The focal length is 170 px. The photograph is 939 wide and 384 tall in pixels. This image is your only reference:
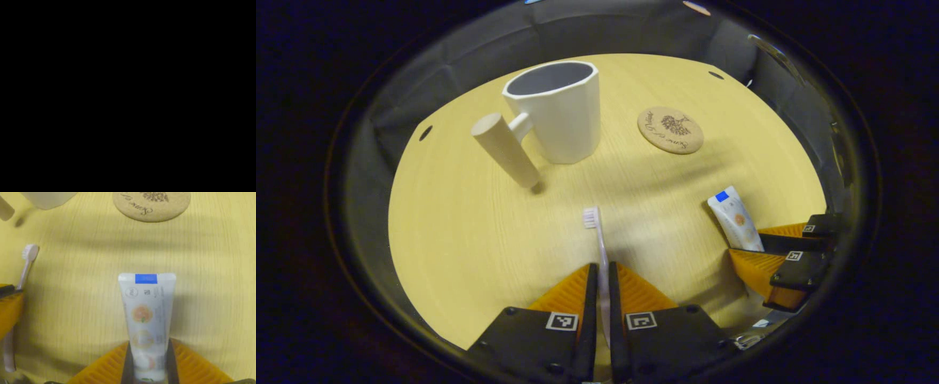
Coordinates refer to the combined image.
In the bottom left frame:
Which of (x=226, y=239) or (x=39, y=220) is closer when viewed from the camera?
(x=226, y=239)

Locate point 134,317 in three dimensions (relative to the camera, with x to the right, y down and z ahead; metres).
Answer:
(0.004, 0.022, 0.109)

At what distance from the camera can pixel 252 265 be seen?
0.136m

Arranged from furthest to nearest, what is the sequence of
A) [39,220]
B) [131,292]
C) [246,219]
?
[39,220] → [246,219] → [131,292]

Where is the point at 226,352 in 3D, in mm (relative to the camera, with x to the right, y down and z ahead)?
(90, 72, 129)

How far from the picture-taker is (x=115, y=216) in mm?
162

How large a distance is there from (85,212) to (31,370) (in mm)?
219

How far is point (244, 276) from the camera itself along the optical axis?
136 mm

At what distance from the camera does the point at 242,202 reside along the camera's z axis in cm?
14.6

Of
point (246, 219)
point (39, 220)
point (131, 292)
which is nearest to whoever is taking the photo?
point (131, 292)

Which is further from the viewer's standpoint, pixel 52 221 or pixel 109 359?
pixel 52 221

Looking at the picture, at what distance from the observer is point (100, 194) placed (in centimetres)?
17.0

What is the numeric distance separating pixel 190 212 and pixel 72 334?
7.31 inches

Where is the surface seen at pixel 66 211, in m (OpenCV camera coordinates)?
(-0.076, -0.100, 0.172)

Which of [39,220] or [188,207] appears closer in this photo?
[188,207]

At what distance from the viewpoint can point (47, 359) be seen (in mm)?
152

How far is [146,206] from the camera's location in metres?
0.154

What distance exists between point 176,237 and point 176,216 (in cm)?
2.8

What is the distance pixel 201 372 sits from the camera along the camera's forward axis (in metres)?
0.087

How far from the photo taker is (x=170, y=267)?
5.81 inches

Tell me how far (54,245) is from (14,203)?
0.473 ft

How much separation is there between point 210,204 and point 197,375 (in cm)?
18.9

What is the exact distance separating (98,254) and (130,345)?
0.099 meters
